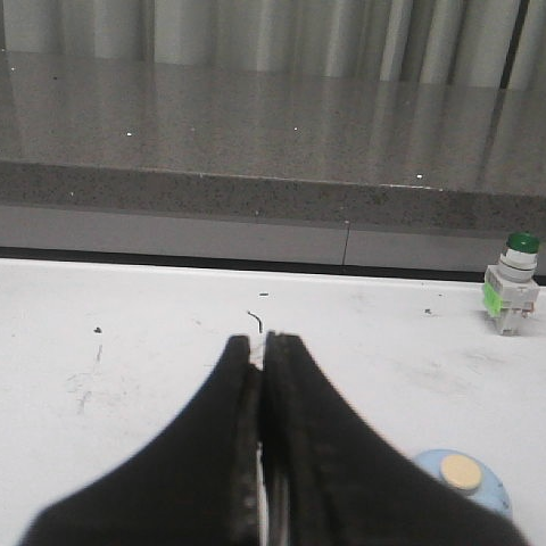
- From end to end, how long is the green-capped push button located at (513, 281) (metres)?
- Around 0.084 metres.
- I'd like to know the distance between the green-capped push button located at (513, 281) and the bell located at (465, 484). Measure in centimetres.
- Around 21.9 centimetres.
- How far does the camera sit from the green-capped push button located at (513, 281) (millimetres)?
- Around 453 millimetres.
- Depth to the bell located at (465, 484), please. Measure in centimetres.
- Around 28.1 centimetres.
